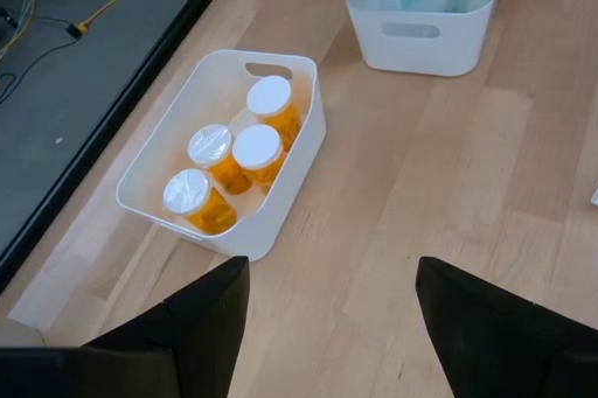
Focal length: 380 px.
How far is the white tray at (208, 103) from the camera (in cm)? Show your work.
Real span ~ 15.8 cm
Opposite edges: (167, 110), (305, 176)
Apparent span = sqrt((305 - 167)**2 + (176 - 110)**2) = 153 px
Depth = focal length * real span / apparent span = 380 * 15.8 / 153 = 39.2 cm
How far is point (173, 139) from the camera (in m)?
0.397
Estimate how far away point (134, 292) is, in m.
0.396
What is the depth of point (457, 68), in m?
0.389
